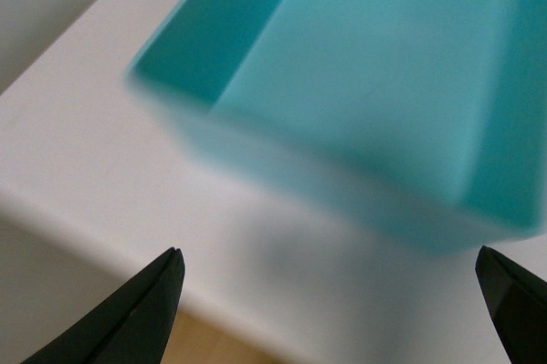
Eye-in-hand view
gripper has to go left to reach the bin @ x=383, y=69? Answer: Nope
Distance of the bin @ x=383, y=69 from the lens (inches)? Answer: ~13.1 inches
